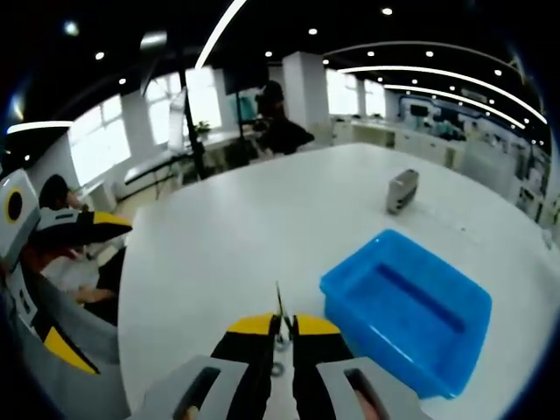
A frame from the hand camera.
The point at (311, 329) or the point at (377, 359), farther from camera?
The point at (377, 359)
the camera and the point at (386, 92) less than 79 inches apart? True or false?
False
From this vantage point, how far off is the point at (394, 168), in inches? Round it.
22 inches
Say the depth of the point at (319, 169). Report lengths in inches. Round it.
22 inches
